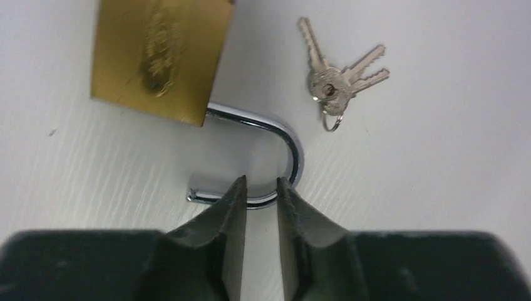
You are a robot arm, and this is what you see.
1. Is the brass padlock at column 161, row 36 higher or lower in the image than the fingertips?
higher
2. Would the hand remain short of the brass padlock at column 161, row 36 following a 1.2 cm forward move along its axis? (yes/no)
yes
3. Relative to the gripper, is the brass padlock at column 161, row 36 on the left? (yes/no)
yes
